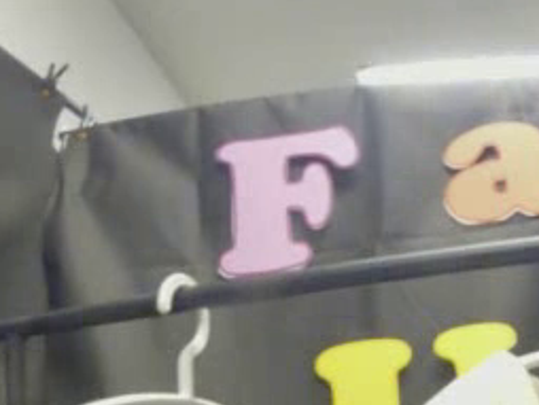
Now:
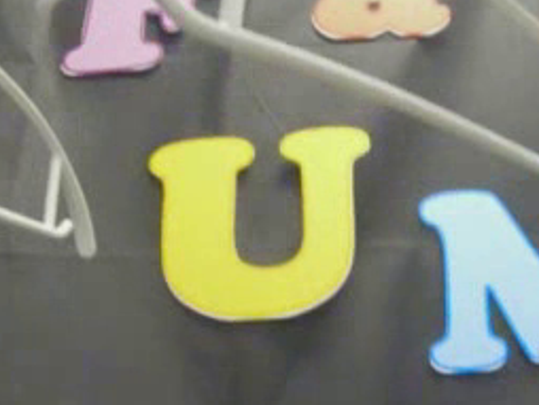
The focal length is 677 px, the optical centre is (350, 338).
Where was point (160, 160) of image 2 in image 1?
[325, 362]
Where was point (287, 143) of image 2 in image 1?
[440, 342]
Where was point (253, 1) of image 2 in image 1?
[386, 188]
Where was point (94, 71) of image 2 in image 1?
[250, 272]
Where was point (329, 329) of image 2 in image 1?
out of view
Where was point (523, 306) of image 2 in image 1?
out of view
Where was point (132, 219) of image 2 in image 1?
out of view
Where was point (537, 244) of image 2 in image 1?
out of view
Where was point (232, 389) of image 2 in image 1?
out of view
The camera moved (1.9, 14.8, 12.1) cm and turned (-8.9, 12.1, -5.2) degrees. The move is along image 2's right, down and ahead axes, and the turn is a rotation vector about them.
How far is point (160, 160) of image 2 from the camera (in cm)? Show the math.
Match in image 1: (325, 362)
Lens distortion: too large to triangulate
Depth by eye ≈ 92.9 cm
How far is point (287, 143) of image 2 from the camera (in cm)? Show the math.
Match in image 1: (440, 342)
Lens distortion: too large to triangulate
Depth by eye ≈ 93.5 cm
